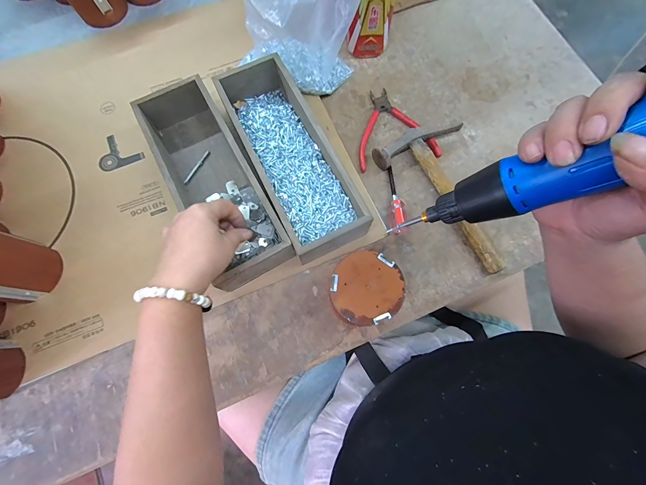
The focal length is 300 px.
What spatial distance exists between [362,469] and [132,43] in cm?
67.2

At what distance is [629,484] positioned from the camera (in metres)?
0.138

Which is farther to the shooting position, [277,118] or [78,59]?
[78,59]

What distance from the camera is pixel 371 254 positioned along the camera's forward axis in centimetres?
32.2

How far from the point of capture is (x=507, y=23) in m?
0.528

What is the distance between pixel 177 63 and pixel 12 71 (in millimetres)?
272

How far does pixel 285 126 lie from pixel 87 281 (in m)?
0.341

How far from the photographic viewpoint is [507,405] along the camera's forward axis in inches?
7.63

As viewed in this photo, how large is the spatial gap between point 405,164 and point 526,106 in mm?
232

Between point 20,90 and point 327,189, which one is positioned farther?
point 20,90

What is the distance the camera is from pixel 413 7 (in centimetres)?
52.5

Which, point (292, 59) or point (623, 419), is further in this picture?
point (292, 59)

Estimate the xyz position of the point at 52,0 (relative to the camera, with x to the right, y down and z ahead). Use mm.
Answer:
(-479, -427, 528)

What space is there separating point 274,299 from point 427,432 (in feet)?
0.826

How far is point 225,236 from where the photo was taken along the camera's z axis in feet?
0.988

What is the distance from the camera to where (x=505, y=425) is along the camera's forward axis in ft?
0.602

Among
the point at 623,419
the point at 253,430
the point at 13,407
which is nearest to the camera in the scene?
the point at 623,419

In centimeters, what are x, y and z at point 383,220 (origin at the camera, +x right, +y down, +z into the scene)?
(8.6, -3.1, 42.8)

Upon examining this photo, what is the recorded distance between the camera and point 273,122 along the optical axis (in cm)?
43.2

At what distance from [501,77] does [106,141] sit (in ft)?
2.106

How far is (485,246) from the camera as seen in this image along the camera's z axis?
40.5 cm

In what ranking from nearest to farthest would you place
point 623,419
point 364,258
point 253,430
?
point 623,419 → point 364,258 → point 253,430

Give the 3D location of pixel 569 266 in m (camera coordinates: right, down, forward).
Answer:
(0.186, 0.018, 0.225)
